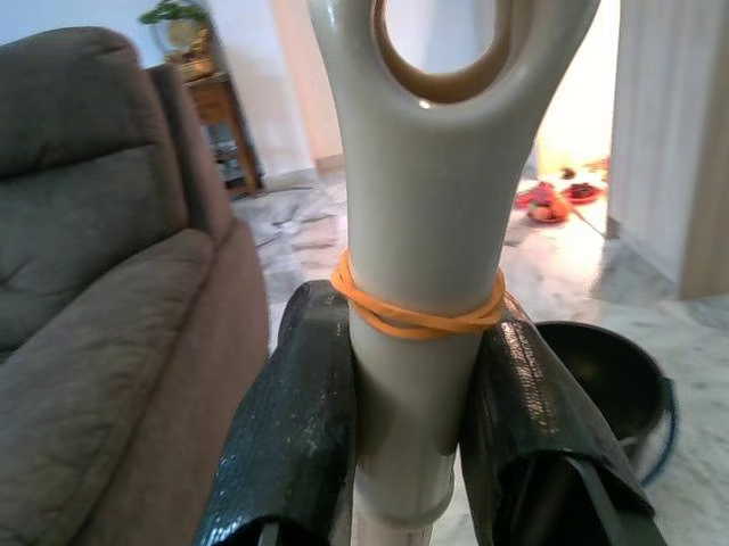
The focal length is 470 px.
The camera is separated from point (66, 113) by 86 centimeters.
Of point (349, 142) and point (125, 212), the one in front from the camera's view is point (349, 142).
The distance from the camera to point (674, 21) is 105 centimeters.
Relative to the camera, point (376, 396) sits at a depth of 7 centimeters.
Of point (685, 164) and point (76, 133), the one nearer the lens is point (76, 133).
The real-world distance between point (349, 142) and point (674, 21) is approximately 133 centimeters.
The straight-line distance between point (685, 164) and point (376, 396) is 138 centimeters.
